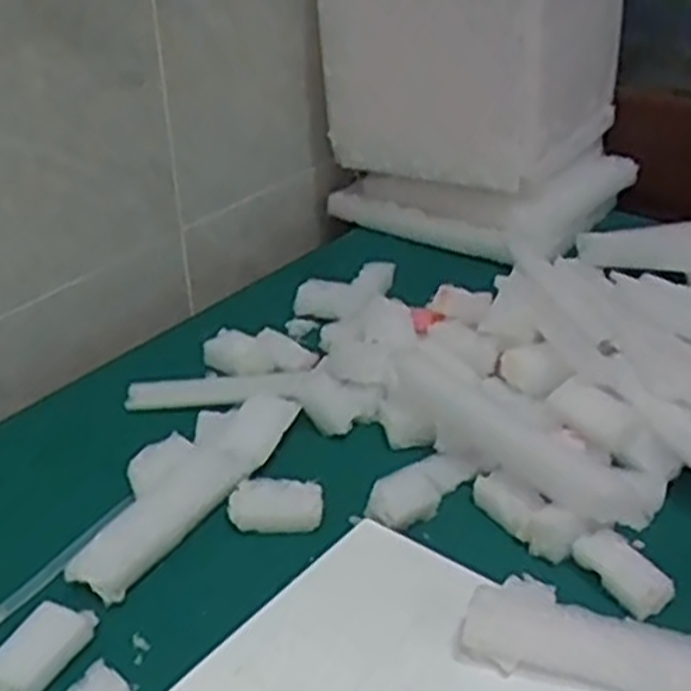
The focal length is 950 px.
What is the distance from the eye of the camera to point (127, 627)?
505 millimetres

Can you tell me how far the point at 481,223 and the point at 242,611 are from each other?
429 mm

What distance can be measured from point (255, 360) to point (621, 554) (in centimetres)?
30.1

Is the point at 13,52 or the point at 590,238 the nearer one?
the point at 13,52

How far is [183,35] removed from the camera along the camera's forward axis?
0.732m

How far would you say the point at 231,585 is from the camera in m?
0.542

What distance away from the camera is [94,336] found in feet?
2.482

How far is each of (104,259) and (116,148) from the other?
3.41 inches

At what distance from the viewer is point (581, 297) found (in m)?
0.687

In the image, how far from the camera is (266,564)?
1.816 ft

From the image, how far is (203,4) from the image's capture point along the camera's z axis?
28.93 inches

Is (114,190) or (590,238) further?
(590,238)

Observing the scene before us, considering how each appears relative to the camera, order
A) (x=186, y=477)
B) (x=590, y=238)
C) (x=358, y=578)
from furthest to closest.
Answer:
(x=590, y=238) > (x=186, y=477) > (x=358, y=578)

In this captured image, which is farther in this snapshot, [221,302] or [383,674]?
[221,302]

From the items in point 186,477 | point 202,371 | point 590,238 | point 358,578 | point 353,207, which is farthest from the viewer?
point 353,207

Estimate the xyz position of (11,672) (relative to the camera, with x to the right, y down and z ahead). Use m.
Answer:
(-0.165, 0.161, 0.473)

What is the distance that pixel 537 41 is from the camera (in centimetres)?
73.0

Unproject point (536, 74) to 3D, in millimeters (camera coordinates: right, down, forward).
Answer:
(150, -212, 742)

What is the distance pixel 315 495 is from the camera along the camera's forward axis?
0.573 meters

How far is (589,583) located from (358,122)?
473 millimetres

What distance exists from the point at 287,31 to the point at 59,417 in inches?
14.85

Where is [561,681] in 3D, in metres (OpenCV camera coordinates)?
(0.104, 0.162, 0.451)

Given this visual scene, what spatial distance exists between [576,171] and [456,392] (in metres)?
0.337
